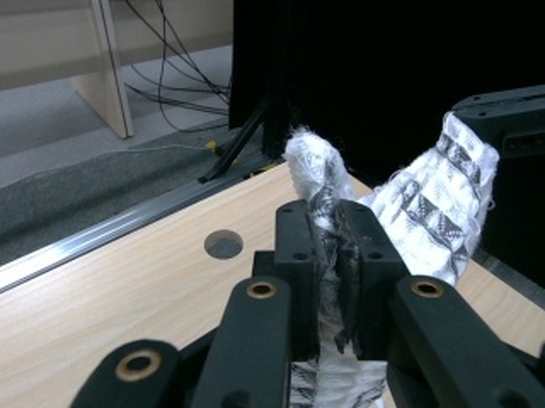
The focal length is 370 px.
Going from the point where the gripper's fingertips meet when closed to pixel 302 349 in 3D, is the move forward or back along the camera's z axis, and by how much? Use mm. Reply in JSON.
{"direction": "back", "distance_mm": 33}

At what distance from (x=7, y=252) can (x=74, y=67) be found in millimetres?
691

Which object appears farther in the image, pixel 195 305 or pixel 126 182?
pixel 126 182

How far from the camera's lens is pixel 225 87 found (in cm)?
203.9

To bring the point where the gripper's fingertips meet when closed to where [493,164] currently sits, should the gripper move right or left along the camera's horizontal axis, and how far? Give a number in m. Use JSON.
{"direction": "right", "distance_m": 0.078}

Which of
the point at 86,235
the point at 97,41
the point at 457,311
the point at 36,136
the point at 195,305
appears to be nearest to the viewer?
the point at 457,311

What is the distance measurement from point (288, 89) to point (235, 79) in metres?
0.206

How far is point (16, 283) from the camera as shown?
1093 millimetres

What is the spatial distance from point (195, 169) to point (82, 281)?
3.830ft

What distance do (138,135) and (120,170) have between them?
0.844ft

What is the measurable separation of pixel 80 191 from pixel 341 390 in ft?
4.937

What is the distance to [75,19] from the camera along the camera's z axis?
4.265ft

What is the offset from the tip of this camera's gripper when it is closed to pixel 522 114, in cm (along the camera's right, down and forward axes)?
(8.7, -4.4, 3.2)

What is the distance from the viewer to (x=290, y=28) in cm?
124.9

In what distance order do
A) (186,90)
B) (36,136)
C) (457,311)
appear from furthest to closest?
(186,90)
(36,136)
(457,311)

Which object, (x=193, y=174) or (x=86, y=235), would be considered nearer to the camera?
(x=86, y=235)

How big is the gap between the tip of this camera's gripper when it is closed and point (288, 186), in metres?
0.459

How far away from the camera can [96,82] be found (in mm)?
1615

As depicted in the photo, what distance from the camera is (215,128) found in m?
1.787

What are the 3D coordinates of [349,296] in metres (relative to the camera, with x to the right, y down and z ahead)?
(0.018, 0.021, 0.083)

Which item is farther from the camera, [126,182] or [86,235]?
[126,182]

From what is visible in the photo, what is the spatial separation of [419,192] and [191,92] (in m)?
2.032

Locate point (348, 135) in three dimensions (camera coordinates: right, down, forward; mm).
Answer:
(271, -246, 1305)

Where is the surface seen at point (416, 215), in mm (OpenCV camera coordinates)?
(51, 4, 128)

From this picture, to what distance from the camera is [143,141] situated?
1660 millimetres

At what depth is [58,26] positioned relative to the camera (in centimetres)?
127.8

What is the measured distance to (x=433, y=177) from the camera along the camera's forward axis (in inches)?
5.65
